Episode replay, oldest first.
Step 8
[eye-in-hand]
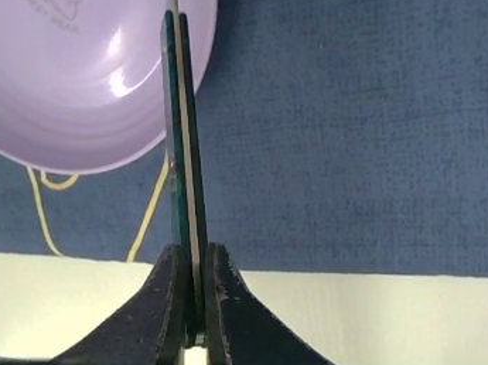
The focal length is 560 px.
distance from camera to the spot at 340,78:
0.252 m.
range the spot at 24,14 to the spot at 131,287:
0.181 m.
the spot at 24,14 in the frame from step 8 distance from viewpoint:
0.299 m.
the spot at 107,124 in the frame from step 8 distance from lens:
0.304 m.
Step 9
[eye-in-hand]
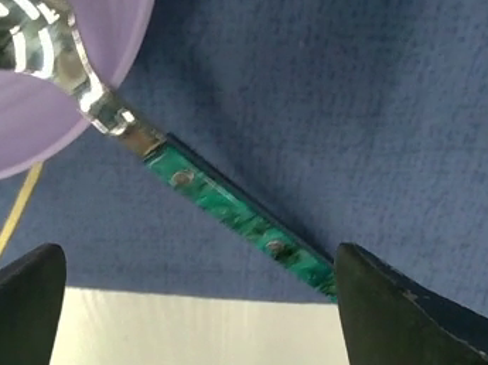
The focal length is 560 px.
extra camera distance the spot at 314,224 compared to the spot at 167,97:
0.028 m.
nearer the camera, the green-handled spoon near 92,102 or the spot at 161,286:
The green-handled spoon near 92,102.
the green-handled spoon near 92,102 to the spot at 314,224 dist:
0.096 m.
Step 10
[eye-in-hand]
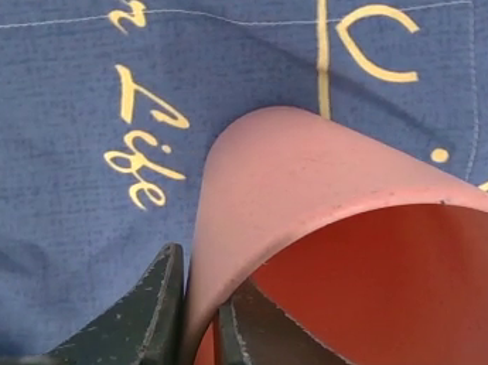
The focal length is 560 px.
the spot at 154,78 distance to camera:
0.211 m.
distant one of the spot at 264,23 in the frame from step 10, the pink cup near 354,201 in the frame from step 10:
The spot at 264,23 in the frame from step 10.
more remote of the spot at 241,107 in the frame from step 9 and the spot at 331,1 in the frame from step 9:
The spot at 241,107 in the frame from step 9.
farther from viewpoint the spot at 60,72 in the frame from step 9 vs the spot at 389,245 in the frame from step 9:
The spot at 389,245 in the frame from step 9.
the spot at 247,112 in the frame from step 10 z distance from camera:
0.221 m.
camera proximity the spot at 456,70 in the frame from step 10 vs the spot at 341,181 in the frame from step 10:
The spot at 341,181 in the frame from step 10.
